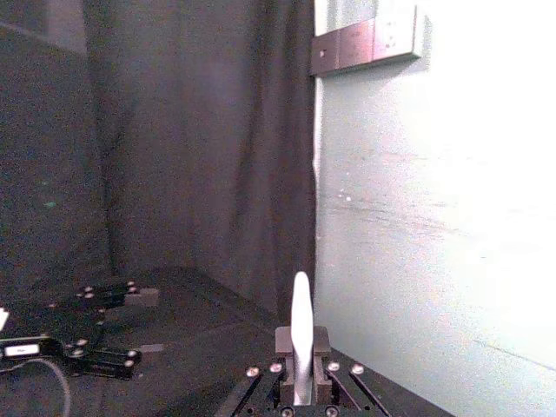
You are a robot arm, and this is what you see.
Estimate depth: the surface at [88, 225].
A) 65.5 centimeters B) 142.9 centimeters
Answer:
A
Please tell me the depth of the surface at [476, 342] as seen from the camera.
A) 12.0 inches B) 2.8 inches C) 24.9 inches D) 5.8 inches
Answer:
C
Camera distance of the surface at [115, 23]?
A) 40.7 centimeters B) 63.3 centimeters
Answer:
B
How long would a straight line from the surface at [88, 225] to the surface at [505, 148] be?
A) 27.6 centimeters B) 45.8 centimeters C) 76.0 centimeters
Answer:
C
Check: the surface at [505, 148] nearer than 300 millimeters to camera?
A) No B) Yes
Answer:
A
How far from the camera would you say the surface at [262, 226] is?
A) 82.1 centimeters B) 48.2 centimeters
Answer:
A
